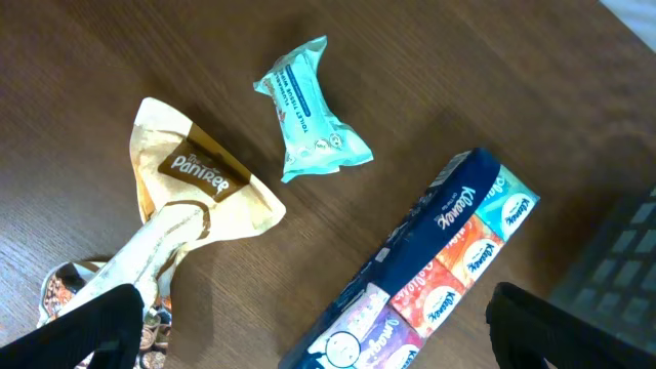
Work out how far the teal packet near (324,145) is from the camera's viewpoint.
A) 48.7 centimeters B) 83.5 centimeters C) 28.4 centimeters
C
If the end effector travels 30 centimeters straight along where it's pointed, does it stop short of the snack pouch near (208,204)?
A) Yes B) No
B
Must the end effector translate rightward to align with the snack pouch near (208,204)?
A) Yes B) No
B
need to line the fingers up with the multicolour tissue pack near (400,297), which way, left or right?
A) left B) right
B
